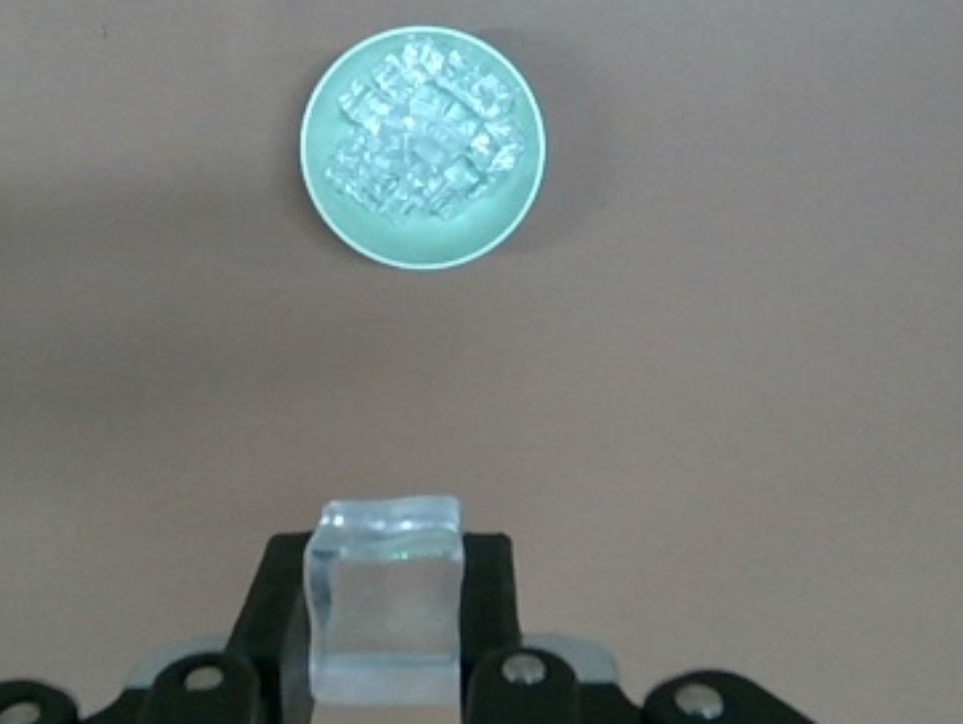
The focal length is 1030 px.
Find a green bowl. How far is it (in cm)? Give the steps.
Location: (424, 243)
Opposite edges: (301, 149), (544, 149)
Apparent size = 544 − 301 = 243 px
Physical size ≈ 13.4 cm
Distance from the camera = focal length × physical size / apparent size = 1030 × 13.4 / 243 = 56.8 cm
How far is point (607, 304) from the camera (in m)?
0.636
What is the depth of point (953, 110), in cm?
61.2
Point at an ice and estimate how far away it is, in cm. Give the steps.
Location: (381, 568)
Opposite edges: (383, 501), (383, 704)
Apparent size = 704 − 501 = 203 px
Physical size ≈ 2.8 cm
Distance from the camera = focal length × physical size / apparent size = 1030 × 2.8 / 203 = 14.2 cm
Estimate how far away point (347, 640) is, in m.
0.143
